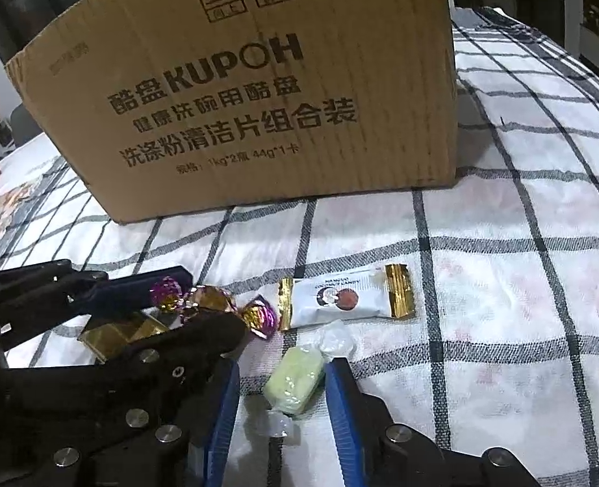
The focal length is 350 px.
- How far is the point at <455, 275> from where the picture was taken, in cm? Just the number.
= 14
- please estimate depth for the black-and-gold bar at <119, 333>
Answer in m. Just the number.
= 0.16
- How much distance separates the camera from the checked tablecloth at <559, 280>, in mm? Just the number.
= 123
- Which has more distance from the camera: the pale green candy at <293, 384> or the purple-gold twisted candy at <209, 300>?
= purple-gold twisted candy
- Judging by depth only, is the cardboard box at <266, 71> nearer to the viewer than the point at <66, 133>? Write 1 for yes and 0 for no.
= 1
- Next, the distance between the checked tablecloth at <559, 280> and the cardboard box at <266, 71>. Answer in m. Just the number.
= 0.16
